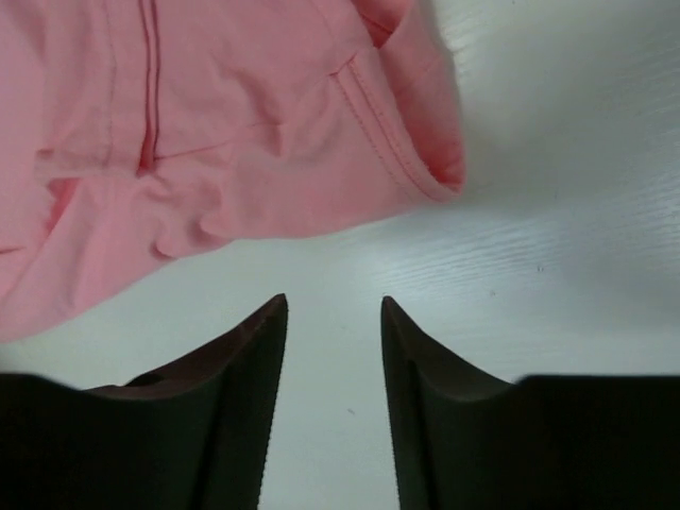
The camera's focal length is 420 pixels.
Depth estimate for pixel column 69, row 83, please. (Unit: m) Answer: roughly 0.212m
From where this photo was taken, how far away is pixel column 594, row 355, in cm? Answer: roughly 16.9cm
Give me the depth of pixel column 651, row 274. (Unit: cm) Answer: roughly 14.6cm
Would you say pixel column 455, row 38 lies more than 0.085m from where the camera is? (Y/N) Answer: Y
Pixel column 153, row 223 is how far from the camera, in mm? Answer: roughly 231mm
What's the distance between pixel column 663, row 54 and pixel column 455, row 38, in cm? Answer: roughly 5.9cm
